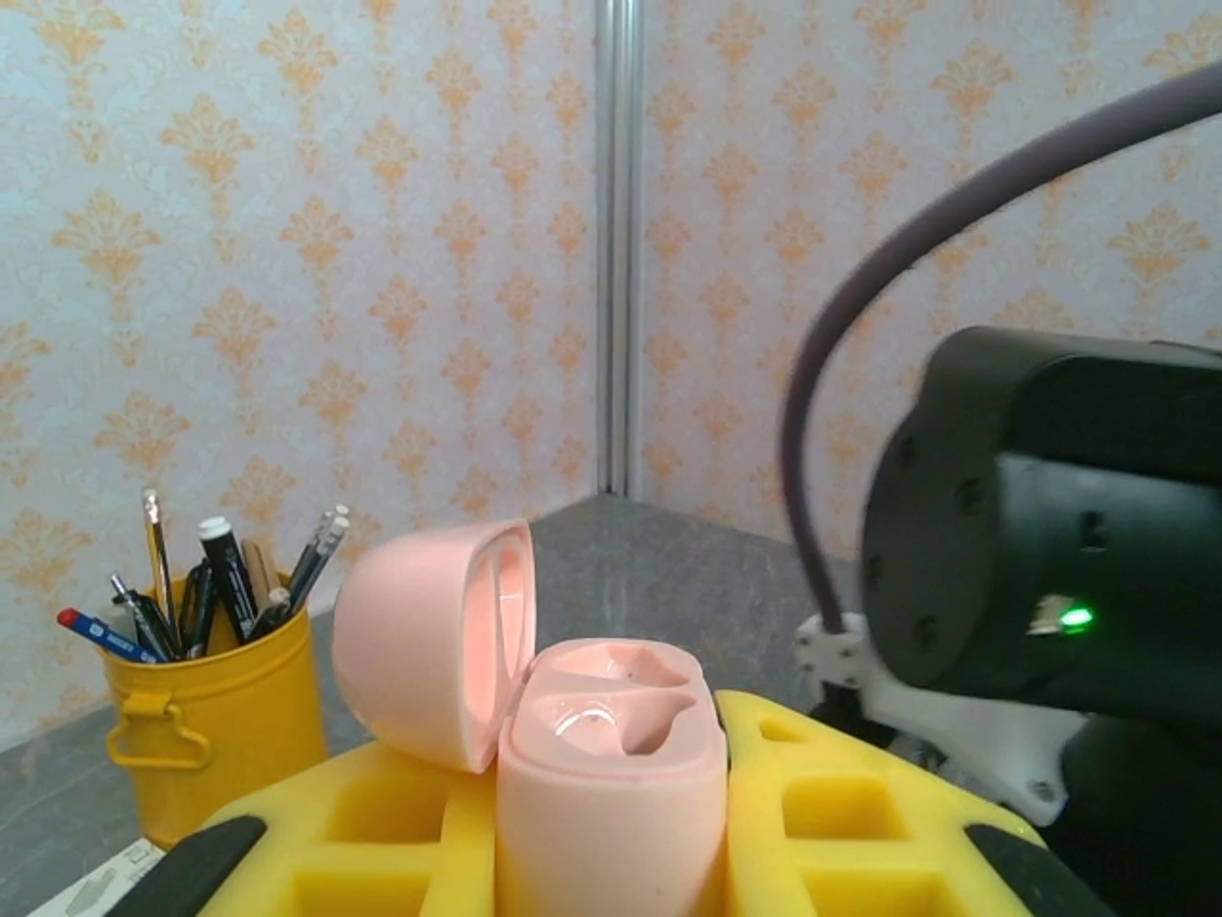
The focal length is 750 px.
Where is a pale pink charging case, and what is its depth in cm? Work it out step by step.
Position in the image: (434, 610)
Edge pixels: (434, 532), (434, 763)
Span in the image = 763 − 532 = 231 px
Actual span ≈ 2.1 cm
Distance from the camera = focal length × actual span / span in the image = 750 × 2.1 / 231 = 6.8 cm
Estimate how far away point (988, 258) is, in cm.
61.1
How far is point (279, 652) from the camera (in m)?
0.346
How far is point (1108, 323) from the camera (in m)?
0.570
